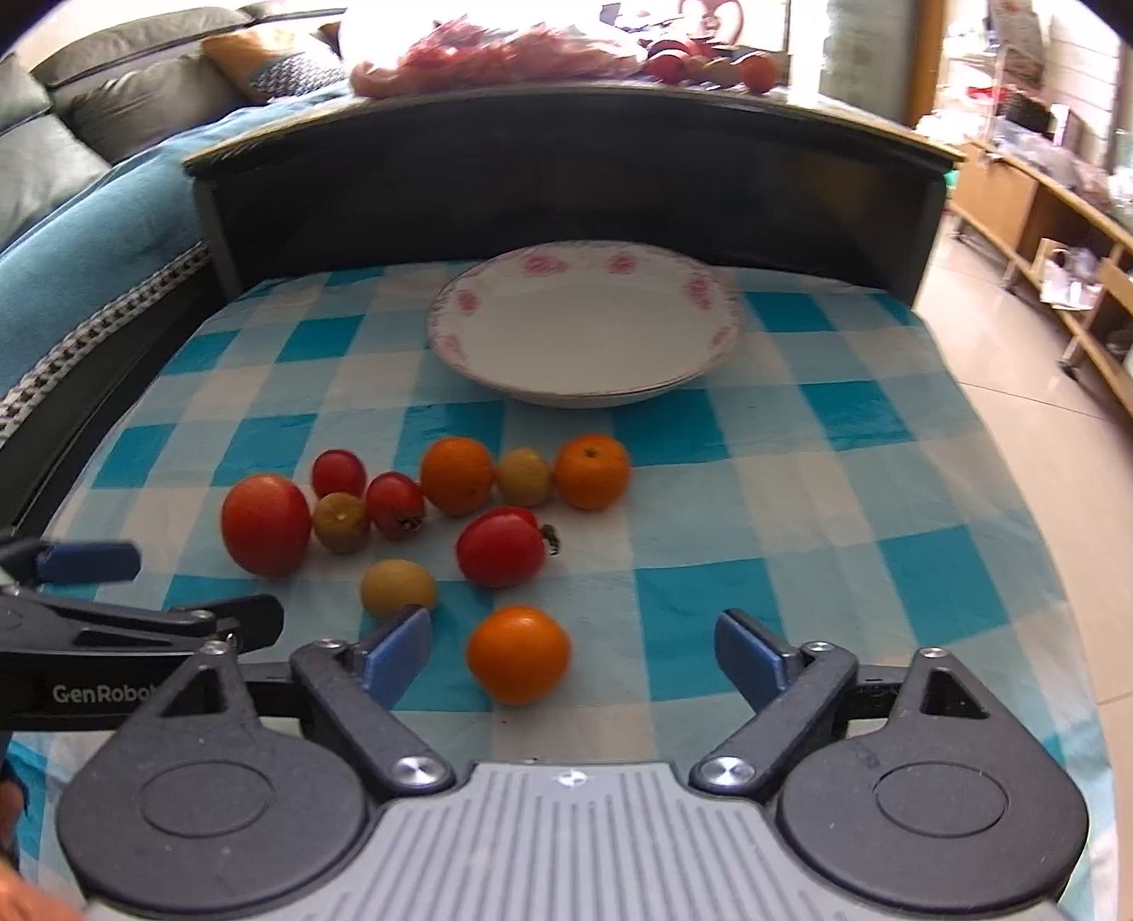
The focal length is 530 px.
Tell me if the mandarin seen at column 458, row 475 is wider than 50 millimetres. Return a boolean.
False
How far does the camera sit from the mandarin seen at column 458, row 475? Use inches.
Approx. 8.5 inches.
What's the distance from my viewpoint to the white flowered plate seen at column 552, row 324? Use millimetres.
Approx. 316 millimetres.
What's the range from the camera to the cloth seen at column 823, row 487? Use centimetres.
Approx. 22.9 centimetres.
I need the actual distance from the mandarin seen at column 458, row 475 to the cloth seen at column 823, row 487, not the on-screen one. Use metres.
Approx. 0.167 metres.
